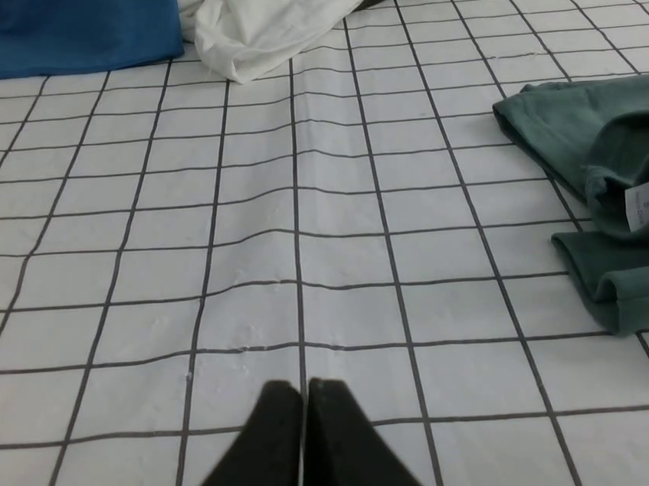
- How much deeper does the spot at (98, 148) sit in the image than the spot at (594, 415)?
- 18.1cm more distance.
